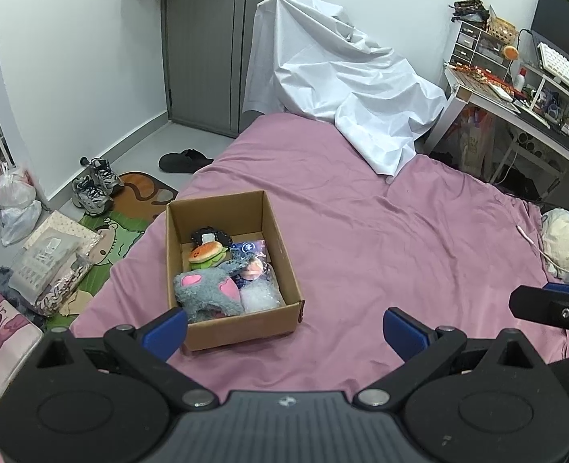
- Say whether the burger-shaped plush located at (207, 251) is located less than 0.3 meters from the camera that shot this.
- No.
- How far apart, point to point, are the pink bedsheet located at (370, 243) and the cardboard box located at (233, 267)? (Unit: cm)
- 25.2 centimeters.
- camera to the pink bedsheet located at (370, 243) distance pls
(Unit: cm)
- 51.6 centimeters.
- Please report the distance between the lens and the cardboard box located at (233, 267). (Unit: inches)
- 15.6 inches.
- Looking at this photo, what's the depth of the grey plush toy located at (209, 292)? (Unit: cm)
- 34.3 centimeters.
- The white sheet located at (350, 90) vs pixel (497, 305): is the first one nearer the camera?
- No.
